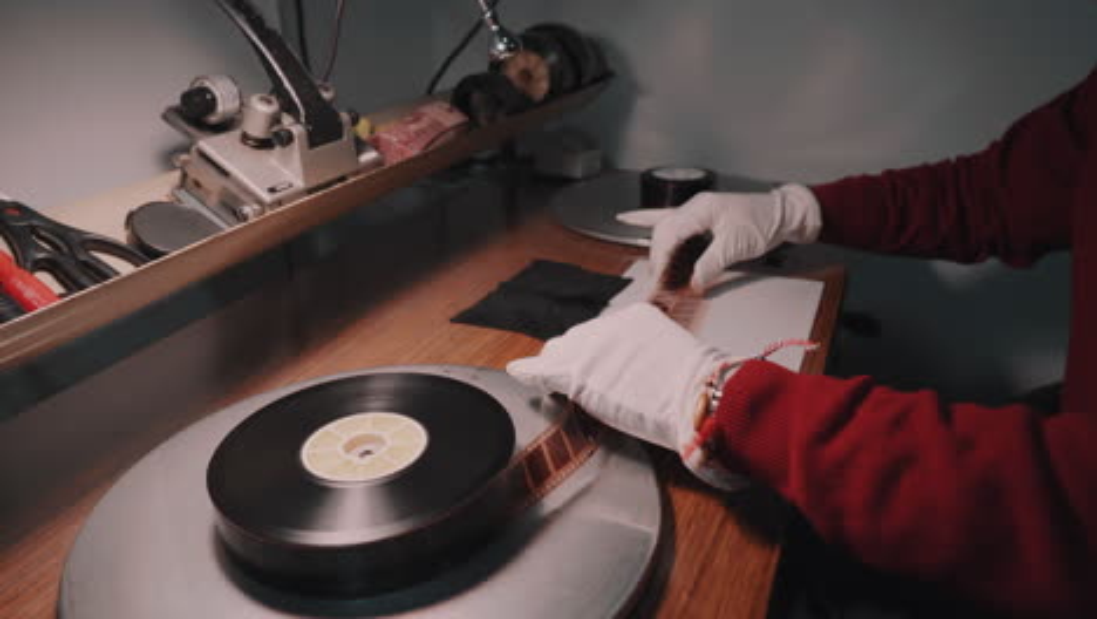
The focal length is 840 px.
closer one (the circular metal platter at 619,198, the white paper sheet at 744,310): The white paper sheet.
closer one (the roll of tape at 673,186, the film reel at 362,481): The film reel.
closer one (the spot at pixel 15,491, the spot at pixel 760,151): The spot at pixel 15,491.
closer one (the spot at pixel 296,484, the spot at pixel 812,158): The spot at pixel 296,484.
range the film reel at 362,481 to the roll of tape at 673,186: 67.5 centimetres.
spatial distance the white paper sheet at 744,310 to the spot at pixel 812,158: 54.4 centimetres.
